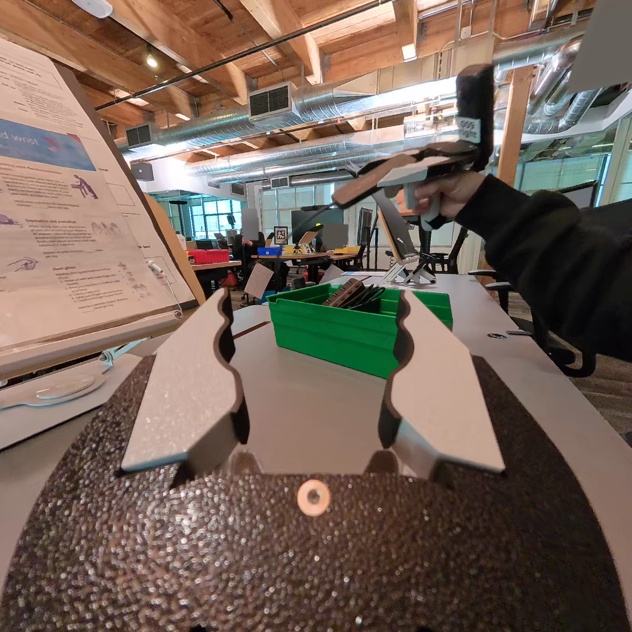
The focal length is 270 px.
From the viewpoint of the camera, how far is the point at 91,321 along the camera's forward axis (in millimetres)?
303

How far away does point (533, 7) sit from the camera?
2709 millimetres

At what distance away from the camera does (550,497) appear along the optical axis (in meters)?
0.05

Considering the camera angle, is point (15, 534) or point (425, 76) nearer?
point (15, 534)

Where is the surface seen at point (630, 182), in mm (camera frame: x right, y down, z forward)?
(4881, -2064, 4110)

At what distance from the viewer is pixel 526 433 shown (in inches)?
2.59

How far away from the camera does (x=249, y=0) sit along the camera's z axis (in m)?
2.44

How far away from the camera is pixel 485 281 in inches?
143.34

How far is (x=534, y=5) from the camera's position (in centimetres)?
251.6

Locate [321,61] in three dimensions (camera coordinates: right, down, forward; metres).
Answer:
(0.070, -3.512, 3.653)

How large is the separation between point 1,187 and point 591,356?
1.53 meters

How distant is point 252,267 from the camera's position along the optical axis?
3964 mm

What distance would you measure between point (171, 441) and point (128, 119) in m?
7.04

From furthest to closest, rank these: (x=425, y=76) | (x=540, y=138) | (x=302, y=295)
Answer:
(x=540, y=138) → (x=425, y=76) → (x=302, y=295)

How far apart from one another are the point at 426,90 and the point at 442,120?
2.09m

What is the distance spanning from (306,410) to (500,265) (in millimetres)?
361
